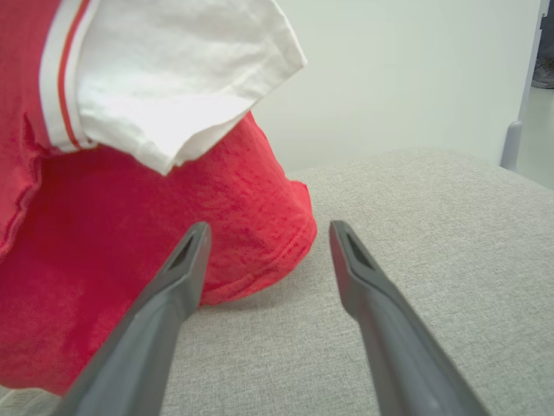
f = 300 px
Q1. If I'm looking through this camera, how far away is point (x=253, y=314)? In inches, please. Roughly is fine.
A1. 9

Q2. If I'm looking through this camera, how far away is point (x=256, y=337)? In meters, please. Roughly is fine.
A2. 0.22

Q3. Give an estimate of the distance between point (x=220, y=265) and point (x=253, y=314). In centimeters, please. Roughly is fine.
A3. 5

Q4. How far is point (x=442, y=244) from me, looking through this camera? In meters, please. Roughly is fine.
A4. 0.27

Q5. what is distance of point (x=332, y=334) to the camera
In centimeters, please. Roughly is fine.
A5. 22

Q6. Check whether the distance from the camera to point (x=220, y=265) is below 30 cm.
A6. Yes

